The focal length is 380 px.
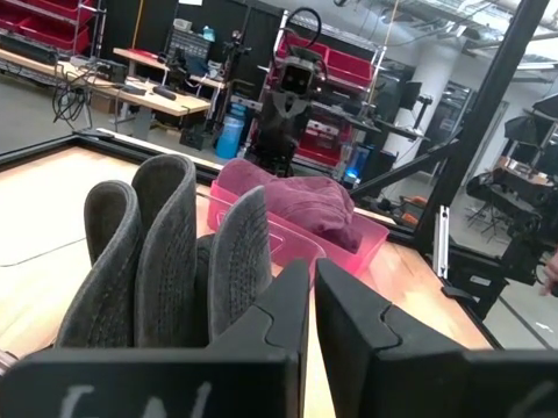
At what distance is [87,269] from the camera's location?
1.291 ft

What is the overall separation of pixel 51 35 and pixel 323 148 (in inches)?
140.72

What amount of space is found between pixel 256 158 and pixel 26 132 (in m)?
3.14

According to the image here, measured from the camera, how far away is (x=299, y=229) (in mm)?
507

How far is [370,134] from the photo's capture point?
4.33 meters

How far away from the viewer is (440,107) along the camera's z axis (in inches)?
174.45

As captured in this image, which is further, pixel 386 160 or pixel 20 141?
pixel 386 160

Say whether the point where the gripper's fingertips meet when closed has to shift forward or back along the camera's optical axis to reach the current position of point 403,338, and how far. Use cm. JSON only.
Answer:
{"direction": "back", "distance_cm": 4.8}

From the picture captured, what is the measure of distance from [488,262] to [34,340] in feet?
2.76

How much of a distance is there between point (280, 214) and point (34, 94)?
4.77 metres

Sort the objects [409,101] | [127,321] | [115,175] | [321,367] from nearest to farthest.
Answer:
1. [127,321]
2. [321,367]
3. [115,175]
4. [409,101]

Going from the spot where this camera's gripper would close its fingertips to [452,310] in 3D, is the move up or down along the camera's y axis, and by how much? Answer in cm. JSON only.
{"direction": "down", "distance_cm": 13.9}

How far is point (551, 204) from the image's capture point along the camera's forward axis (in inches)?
30.78

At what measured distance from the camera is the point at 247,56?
4743 millimetres

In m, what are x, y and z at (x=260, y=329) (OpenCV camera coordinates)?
(-0.003, 0.021, 0.065)

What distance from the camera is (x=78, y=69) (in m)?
2.02

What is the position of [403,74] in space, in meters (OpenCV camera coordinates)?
(1.539, -1.655, 4.635)

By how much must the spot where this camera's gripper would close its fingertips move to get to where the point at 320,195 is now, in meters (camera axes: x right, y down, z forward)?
(0.050, -0.039, 0.437)

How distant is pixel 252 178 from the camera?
0.59m

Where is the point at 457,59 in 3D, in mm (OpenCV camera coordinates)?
(2171, -1819, 4564)

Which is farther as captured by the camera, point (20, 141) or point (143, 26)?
point (143, 26)

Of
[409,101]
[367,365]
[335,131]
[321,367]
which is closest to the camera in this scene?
[367,365]

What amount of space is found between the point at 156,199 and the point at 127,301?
0.269 ft

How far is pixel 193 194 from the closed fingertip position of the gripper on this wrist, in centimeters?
13.8

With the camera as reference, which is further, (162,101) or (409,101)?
(409,101)

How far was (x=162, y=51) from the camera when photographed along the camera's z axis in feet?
15.85

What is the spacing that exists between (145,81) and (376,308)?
8.746 ft
